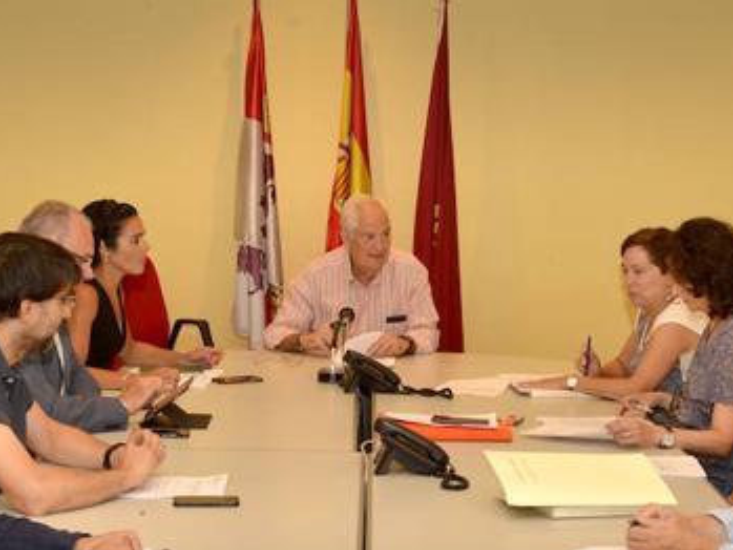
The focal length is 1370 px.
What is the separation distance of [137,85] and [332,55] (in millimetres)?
955

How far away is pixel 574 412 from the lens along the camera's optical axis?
4.30 meters

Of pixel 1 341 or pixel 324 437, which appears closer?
pixel 1 341

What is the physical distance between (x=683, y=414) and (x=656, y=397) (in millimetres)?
356

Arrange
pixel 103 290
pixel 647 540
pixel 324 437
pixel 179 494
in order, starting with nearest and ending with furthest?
pixel 647 540
pixel 179 494
pixel 324 437
pixel 103 290

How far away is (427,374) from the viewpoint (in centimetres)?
497

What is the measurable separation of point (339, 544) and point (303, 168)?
4.15m

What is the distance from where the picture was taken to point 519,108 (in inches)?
264

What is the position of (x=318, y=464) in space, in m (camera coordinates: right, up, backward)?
(-0.12, -0.48, -3.47)

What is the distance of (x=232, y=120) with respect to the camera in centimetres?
669

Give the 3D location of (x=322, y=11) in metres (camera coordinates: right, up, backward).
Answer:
(-0.21, 1.27, -6.64)

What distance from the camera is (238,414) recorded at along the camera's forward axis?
4188mm

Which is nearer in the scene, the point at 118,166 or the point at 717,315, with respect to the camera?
the point at 717,315

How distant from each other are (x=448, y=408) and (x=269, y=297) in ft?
7.51

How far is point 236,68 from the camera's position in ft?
21.9

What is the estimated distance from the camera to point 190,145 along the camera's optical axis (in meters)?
6.70

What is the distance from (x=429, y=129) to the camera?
6.57m

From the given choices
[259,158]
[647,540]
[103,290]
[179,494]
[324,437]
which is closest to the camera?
[647,540]

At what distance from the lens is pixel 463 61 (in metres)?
6.68

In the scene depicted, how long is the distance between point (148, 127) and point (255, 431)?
3.09m

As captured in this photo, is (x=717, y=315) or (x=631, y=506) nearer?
(x=631, y=506)

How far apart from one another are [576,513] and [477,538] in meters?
0.28

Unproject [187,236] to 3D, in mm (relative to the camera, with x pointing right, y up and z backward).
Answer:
(-872, 189, -6723)
